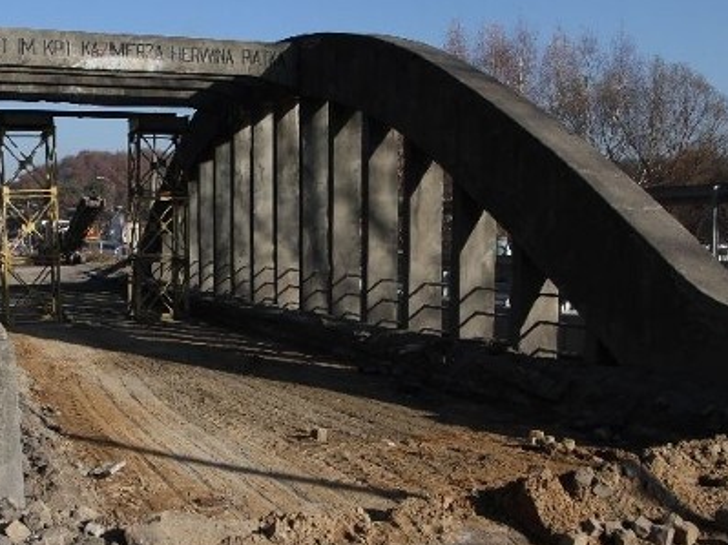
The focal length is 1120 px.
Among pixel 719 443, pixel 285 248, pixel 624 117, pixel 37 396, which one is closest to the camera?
pixel 719 443

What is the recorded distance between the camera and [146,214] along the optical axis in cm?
3754

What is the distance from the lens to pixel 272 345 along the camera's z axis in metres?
22.7

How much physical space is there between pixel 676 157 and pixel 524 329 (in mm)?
31989

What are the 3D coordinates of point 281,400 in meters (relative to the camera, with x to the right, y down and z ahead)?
(-1.13, 1.76, 15.41)

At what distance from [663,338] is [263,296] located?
15.0 metres

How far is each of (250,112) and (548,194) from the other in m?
13.3

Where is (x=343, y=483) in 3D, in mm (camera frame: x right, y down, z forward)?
(-184, 1965, 10358)

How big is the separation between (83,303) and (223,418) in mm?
26585

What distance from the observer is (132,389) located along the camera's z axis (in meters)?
16.7

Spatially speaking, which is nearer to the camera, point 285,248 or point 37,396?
point 37,396

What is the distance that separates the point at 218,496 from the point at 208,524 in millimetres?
1869

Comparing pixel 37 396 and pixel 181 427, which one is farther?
pixel 37 396

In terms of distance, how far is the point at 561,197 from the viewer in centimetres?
1461

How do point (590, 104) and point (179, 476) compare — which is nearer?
point (179, 476)

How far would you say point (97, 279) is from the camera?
4823 cm

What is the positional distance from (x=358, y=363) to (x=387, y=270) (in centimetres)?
265

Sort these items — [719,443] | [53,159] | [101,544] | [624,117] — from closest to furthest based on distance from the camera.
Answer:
1. [101,544]
2. [719,443]
3. [53,159]
4. [624,117]

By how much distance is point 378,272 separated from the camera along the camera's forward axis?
823 inches

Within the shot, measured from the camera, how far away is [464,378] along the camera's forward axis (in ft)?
51.8

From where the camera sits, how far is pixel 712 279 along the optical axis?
12739 millimetres

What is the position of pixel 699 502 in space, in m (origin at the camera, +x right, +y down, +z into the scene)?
(2.59, 1.78, 8.83)

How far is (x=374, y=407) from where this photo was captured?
1476 centimetres
